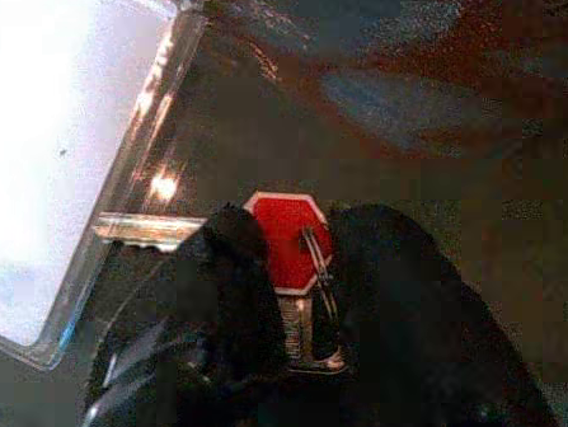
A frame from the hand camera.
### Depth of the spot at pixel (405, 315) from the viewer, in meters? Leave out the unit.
0.069

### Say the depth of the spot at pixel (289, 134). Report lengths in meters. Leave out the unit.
0.123

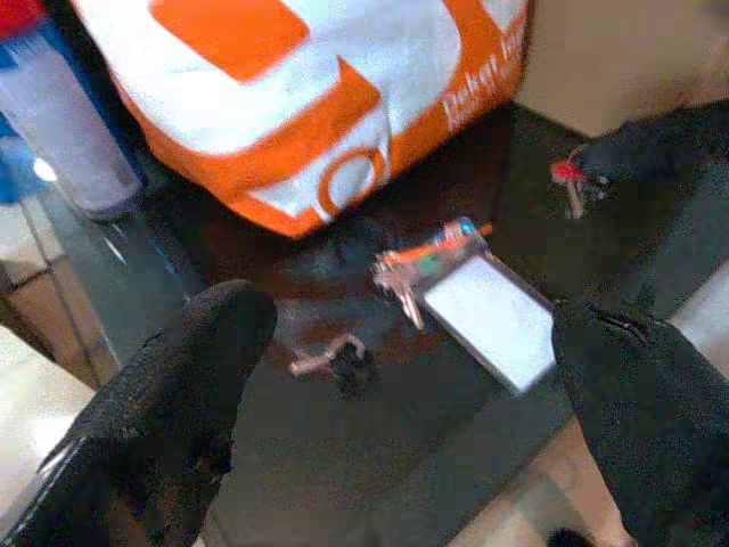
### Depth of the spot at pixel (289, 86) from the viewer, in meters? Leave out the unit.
0.268

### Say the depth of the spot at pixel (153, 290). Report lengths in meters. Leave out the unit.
0.352

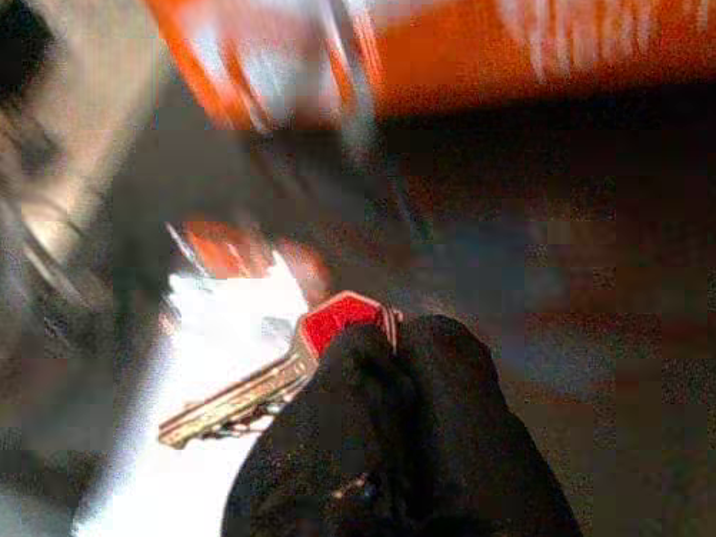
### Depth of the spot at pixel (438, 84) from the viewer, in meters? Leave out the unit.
0.205

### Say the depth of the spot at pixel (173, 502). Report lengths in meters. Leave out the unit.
0.159

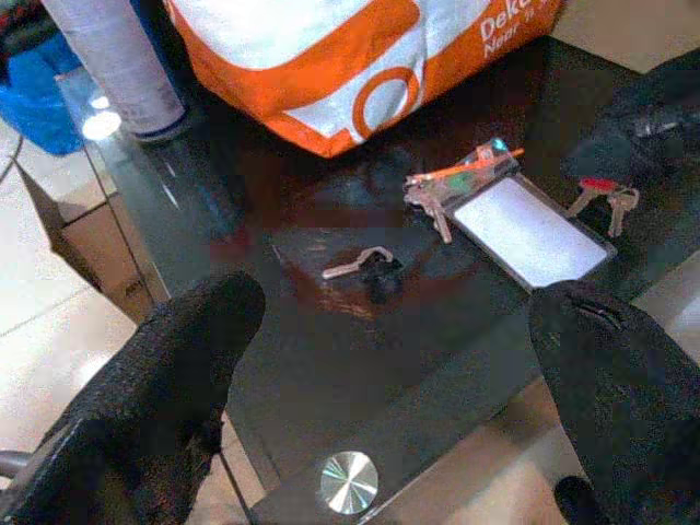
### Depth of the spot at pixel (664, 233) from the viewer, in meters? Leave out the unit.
0.272

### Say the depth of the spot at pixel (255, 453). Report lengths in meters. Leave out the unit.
0.244

